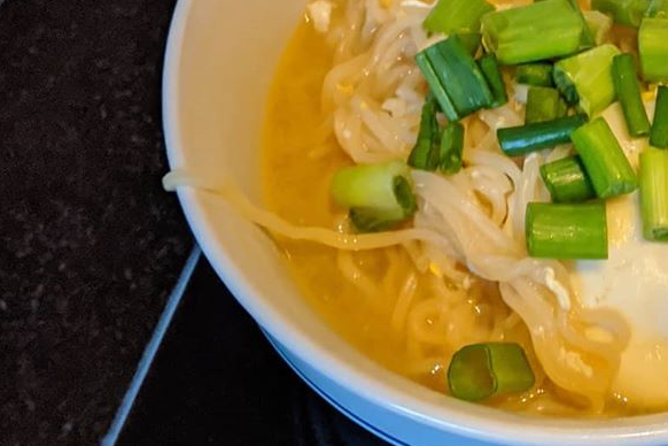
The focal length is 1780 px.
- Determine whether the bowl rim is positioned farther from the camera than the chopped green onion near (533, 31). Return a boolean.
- False
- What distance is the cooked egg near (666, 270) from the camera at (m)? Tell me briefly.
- 0.335 m.
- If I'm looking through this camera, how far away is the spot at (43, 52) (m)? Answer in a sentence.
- Its depth is about 0.376 m.
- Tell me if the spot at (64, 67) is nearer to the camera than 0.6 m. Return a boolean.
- True
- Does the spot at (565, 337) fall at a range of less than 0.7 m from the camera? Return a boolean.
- True
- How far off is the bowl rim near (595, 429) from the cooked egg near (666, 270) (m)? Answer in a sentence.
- It comes to 0.049 m.
